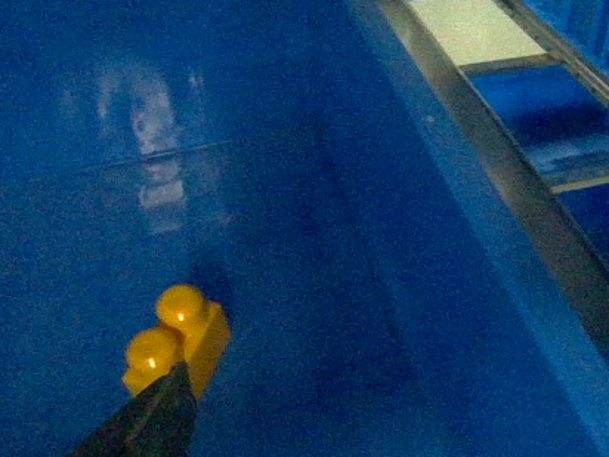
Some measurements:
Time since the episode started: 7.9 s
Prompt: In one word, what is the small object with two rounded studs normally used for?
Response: Building

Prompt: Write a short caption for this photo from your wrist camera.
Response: A yellow toy block with two round studs sits on a shiny blue surface near a dark gripper tip.

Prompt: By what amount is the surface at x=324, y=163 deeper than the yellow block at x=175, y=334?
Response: 15.9 centimeters.

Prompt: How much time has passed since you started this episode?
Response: 7.9 seconds

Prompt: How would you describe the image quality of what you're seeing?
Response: The image is dim and grainy, with some soft focus and a glossy reflection on the surface.

